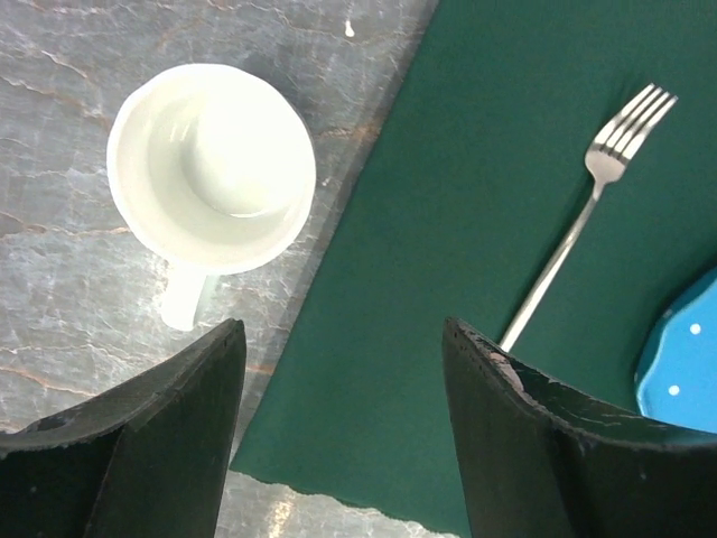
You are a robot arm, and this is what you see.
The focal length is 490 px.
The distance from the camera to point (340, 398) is 32.7 cm.
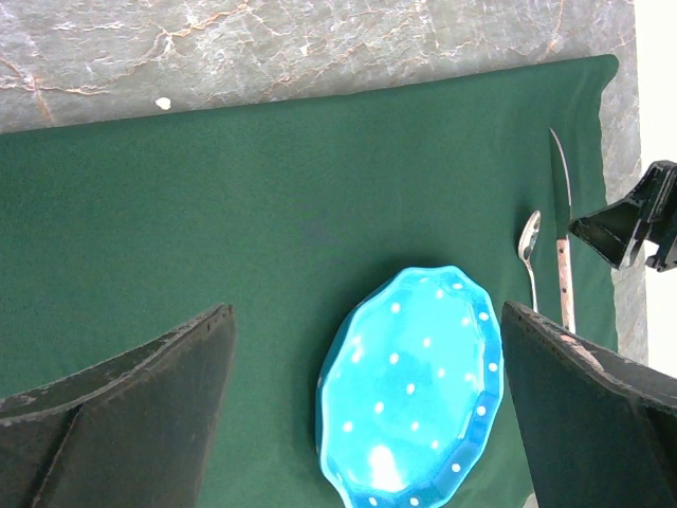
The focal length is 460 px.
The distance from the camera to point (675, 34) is 57.9 cm.
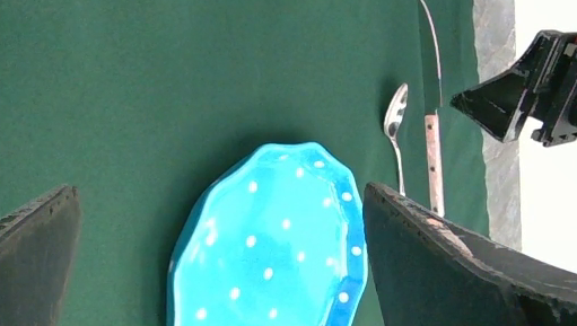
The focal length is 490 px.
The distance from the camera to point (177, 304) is 28.7 cm.
